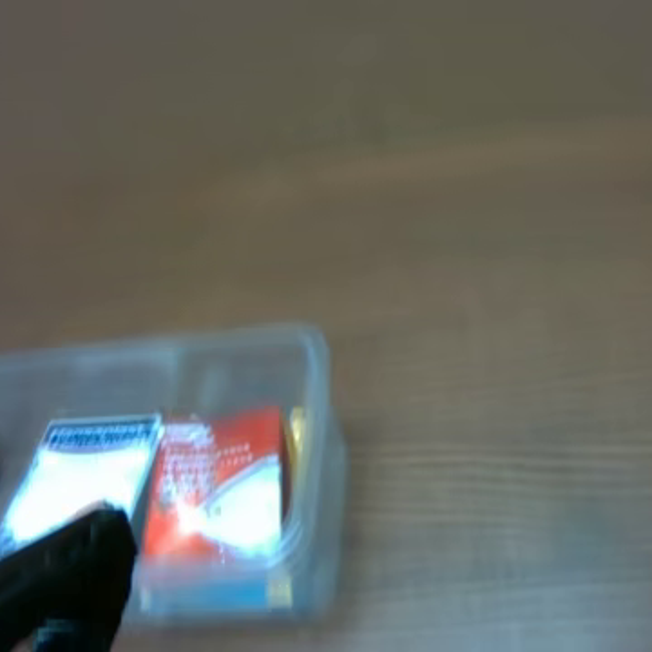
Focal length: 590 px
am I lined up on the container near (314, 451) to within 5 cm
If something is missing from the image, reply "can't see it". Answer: no
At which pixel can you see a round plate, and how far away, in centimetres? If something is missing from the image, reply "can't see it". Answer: can't see it
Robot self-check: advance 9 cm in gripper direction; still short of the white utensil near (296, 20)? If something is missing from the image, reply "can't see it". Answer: can't see it
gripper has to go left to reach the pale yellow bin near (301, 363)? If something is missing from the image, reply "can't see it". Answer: can't see it
